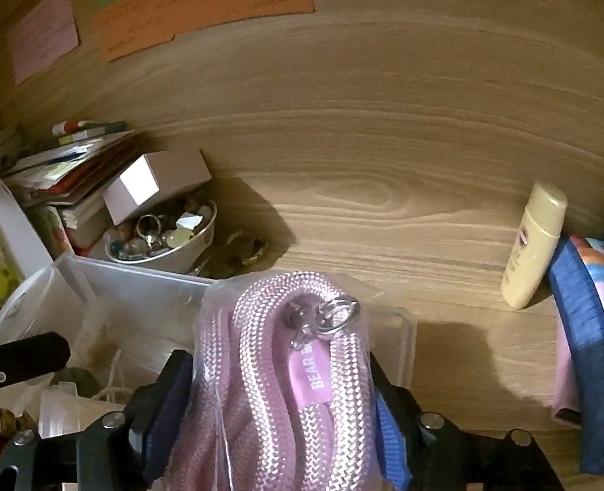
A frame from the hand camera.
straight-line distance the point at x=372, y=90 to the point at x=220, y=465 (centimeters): 23.7
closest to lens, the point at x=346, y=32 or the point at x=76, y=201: point at x=346, y=32
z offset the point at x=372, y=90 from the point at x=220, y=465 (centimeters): 13.5
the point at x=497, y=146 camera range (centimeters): 20.4
